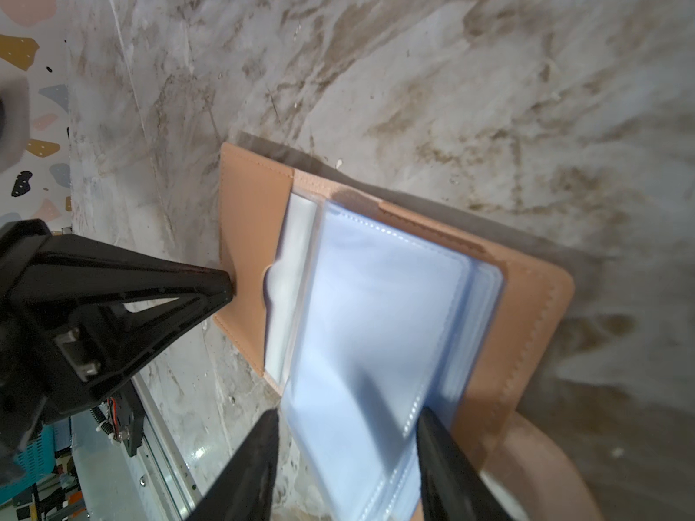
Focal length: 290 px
> For this image, determine the depth of the surface at (238, 273). Tell me briefly.
It's 162 mm away.
> The surface at (194, 488) from the surface at (281, 368), distance? Tell me briefly.
I get 196 mm.
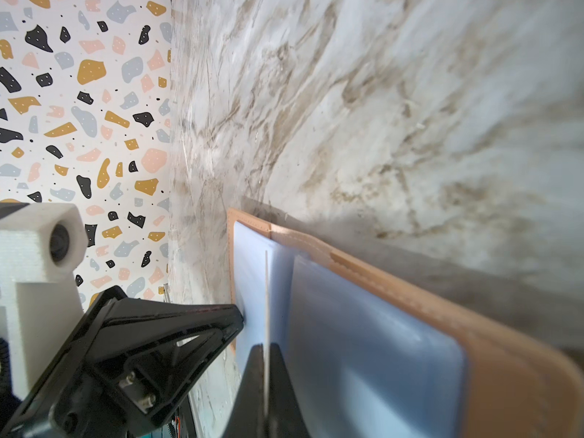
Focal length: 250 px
> For this image, determine the depth of the surface at (287, 126). Tell me briefly.
It's 126 mm away.
> The surface at (268, 253) from the surface at (113, 354), distance? Tell me briefly.
I get 96 mm.
